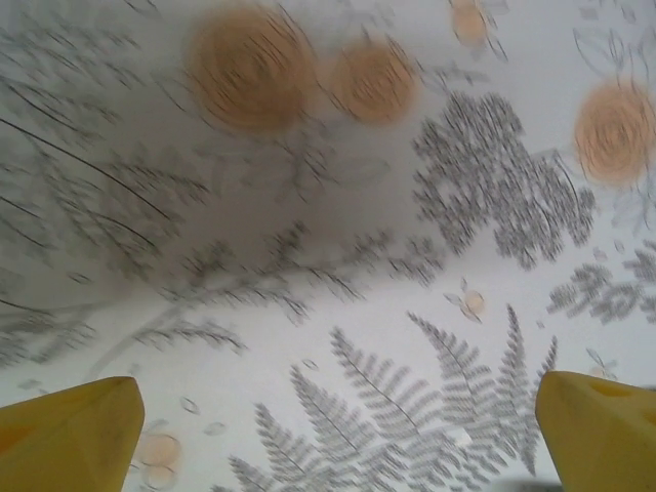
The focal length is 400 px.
Prompt: Judging by depth only, is the spot at pixel (x=299, y=463) nearer to the viewer than the spot at pixel (x=89, y=368)?
Response: No.

Prompt: I need to know: is the spot at pixel (x=177, y=66) nearer the camera than the spot at pixel (x=112, y=392) is?
Response: No.

Prompt: How far off is the spot at pixel (x=606, y=409) from whoever took this picture? Give it in centimetres.
Response: 7 cm.

